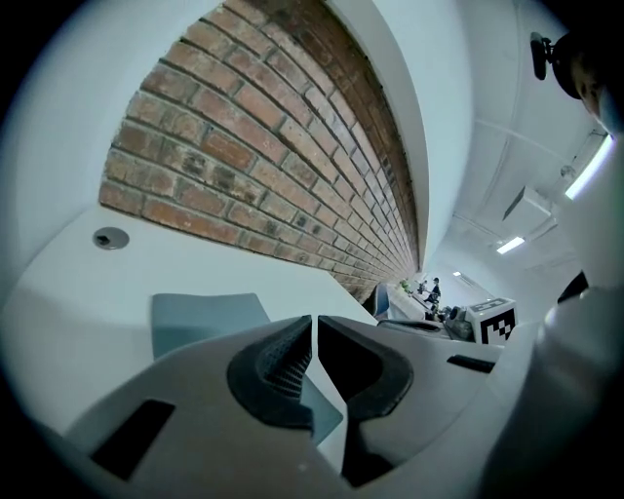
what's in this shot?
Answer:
A fisheye wrist-camera view of black gripper fingers over a white surface with a flat grey-teal item on it, next to a brick wall, with a bright room in the background.
Checking: how far is the spot at pixel (264,308) from the spot seen at (199,322) (meters)? No need to be exact.
Answer:
approximately 0.13 meters
Of the spot seen at (199,322) and the spot at pixel (298,371), which is a longer way from the camera?
Answer:
the spot seen at (199,322)
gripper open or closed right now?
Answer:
The gripper is almost closed, with just a thin gap between the fingers.
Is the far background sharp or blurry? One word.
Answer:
Blurry
Looking at this photo, what's the depth of the spot at pixel (202,141) (meters)? No need to be exact.
Answer:
approximately 0.21 meters
What's the length of the vector from the spot at pixel (359,214) to the spot at pixel (342,219) (meters)? No need to be exact.
Answer:
approximately 0.11 meters
